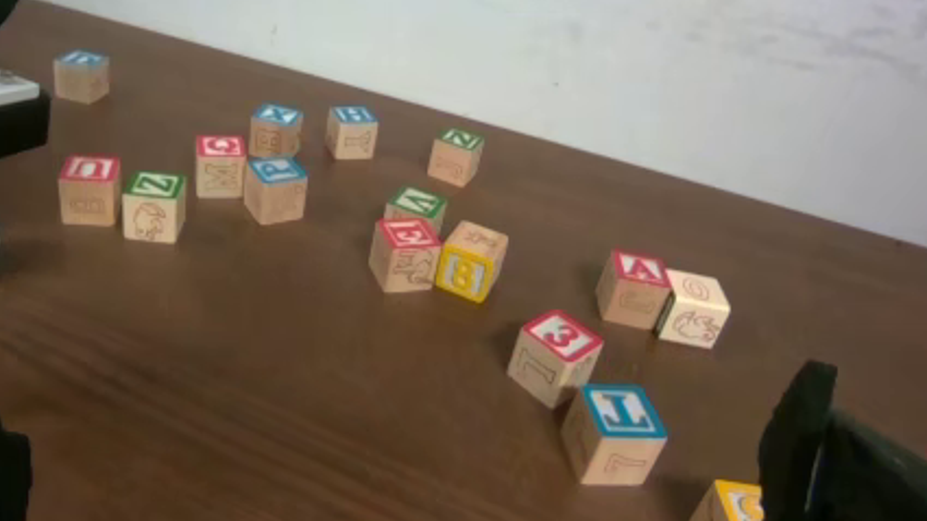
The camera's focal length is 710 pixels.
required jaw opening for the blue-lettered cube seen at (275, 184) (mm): 38
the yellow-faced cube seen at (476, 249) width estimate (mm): 33
